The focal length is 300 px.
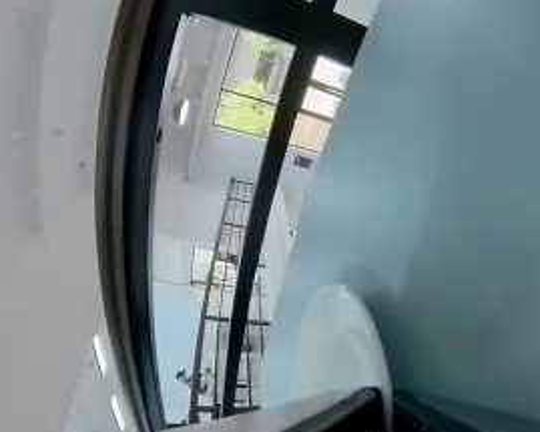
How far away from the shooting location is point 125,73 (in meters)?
0.348

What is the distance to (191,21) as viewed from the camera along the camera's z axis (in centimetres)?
35.5

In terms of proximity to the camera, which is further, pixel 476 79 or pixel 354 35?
pixel 354 35

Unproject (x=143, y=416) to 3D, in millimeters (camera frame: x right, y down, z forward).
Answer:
(-314, 430, 627)

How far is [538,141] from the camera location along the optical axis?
0.073 meters

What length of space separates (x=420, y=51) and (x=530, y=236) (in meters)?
0.151

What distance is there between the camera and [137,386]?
1.899 feet

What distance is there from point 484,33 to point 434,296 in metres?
0.129

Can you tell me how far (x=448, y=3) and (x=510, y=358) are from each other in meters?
0.199

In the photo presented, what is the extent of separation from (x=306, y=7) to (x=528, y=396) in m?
0.430

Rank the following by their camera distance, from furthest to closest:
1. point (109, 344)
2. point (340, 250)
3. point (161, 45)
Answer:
1. point (109, 344)
2. point (161, 45)
3. point (340, 250)

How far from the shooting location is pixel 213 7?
0.349 metres

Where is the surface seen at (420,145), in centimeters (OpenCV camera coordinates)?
(7.8, -4.0, 14.7)

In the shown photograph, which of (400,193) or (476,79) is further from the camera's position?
(400,193)

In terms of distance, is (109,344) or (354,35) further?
(109,344)

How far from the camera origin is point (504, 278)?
0.077 m

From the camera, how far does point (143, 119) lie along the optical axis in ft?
1.242

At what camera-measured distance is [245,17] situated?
1.166ft

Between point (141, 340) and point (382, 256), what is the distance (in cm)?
50.6

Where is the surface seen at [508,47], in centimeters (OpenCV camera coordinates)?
(9.2, -7.6, 9.3)

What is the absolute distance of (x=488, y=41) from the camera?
106 millimetres

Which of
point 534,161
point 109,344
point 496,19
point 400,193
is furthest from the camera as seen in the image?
point 109,344

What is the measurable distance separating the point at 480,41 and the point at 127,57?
0.360 meters
